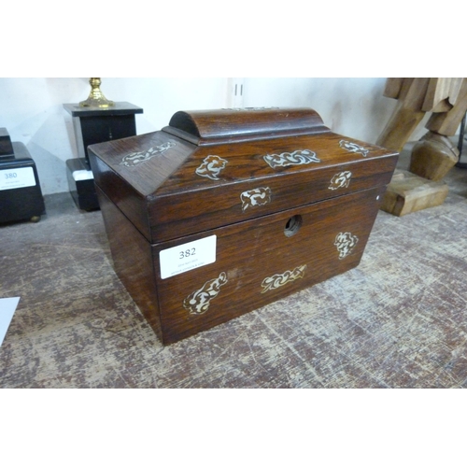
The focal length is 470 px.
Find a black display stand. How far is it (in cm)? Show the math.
Location: (94, 134)
Edges: (75, 202), (116, 102)
Apparent size = sqrt((116 - 75)^2 + (202 - 102)^2) = 108 px
Physical size ≈ 14.7 cm
Distance = focal length * physical size / apparent size = 470 * 14.7 / 108 = 64.0 cm
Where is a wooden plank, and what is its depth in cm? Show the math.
Location: (412, 193)
Edges: (383, 197), (447, 190)
Apparent size = sqrt((447 - 383)^2 + (197 - 190)^2) = 64 px
Physical size ≈ 9.8 cm
Distance = focal length * physical size / apparent size = 470 * 9.8 / 64 = 72.0 cm
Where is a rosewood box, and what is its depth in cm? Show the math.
Location: (233, 212)
Edges: (110, 240), (393, 170)
Apparent size = sqrt((393 - 110)^2 + (240 - 170)^2) = 292 px
Physical size ≈ 27.4 cm
Distance = focal length * physical size / apparent size = 470 * 27.4 / 292 = 44.1 cm
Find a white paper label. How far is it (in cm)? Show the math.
Location: (187, 257)
Edges: (161, 267), (215, 246)
Apparent size = sqrt((215 - 161)^2 + (267 - 246)^2) = 58 px
Physical size ≈ 5.1 cm
Distance = focal length * physical size / apparent size = 470 * 5.1 / 58 = 41.3 cm
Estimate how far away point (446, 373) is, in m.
0.42
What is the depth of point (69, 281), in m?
0.51
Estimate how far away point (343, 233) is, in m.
0.51
